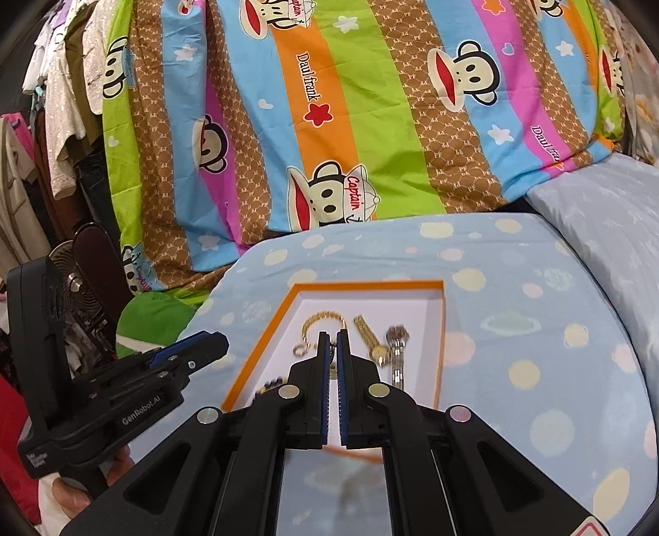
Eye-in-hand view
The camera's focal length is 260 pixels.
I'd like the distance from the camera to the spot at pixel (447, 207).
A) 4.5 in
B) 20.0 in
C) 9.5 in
B
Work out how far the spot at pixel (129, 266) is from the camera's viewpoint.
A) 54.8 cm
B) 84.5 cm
A
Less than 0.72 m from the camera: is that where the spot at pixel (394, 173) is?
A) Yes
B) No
A
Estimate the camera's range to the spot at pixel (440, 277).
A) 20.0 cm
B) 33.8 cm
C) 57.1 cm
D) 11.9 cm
B
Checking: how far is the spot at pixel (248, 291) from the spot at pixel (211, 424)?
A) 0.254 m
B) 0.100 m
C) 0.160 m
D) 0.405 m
D
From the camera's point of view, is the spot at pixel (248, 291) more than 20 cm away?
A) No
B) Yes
B
